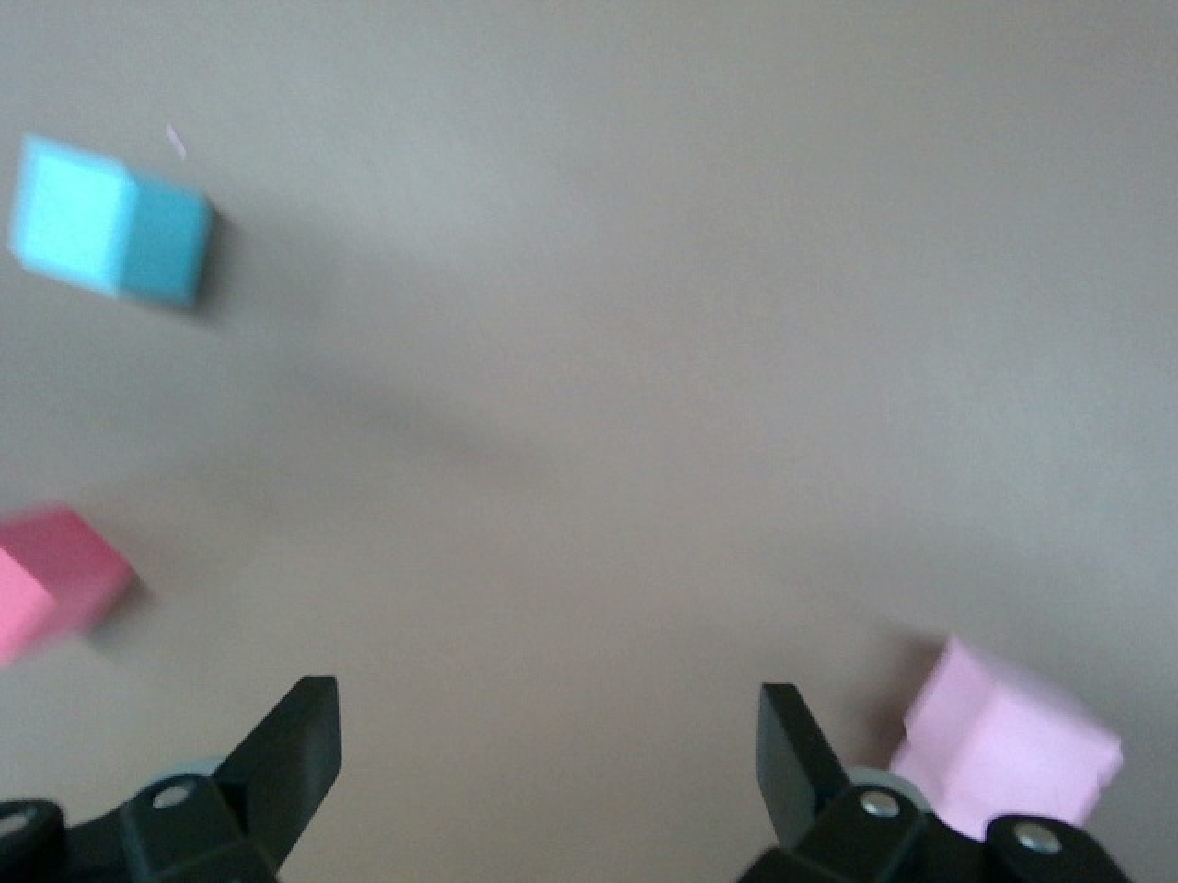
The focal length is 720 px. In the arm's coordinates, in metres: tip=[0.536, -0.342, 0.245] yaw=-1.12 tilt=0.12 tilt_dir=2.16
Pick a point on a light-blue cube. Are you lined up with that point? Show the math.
Light-blue cube: pixel (103, 229)
Going straight down, the gripper lands at: (629, 512)
Offset right in the image ≈ -0.266 m
Offset up in the image ≈ 0.158 m
Image right, in the arm's axes = (cos(yaw), sin(yaw)) = (cos(-1.12), sin(-1.12)) = (0.436, -0.900)
Image up, in the arm's axes = (-sin(yaw), cos(yaw)) = (0.900, 0.436)
Move = offset right × image right + offset up × image up = -0.266 × (0.436, -0.900) + 0.158 × (0.900, 0.436) = (0.026, 0.308) m
Goal = tip + move = (0.536, -0.342) + (0.026, 0.308) = (0.562, -0.034) m
Distance to move = √(0.026² + 0.308²) = 0.309 m
Lined up (within 0.02 m)? 0.309 ≥ 0.02, so no
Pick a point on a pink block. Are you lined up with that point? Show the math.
Pink block: pixel (63, 574)
Going straight down, the gripper lands at: (629, 512)
Offset right in the image ≈ -0.332 m
Offset up in the image ≈ -0.034 m
Image right, in the arm's axes = (cos(yaw), sin(yaw)) = (cos(-1.12), sin(-1.12)) = (0.436, -0.900)
Image up, in the arm's axes = (-sin(yaw), cos(yaw)) = (0.900, 0.436)
Move = offset right × image right + offset up × image up = -0.332 × (0.436, -0.900) + (-0.034) × (0.900, 0.436) = (-0.175, 0.284) m
Goal = tip + move = (0.536, -0.342) + (-0.175, 0.284) = (0.361, -0.058) m
Distance to move = √((-0.175)² + 0.284²) = 0.334 m
Lined up (within 0.02 m)? 0.334 ≥ 0.02, so no
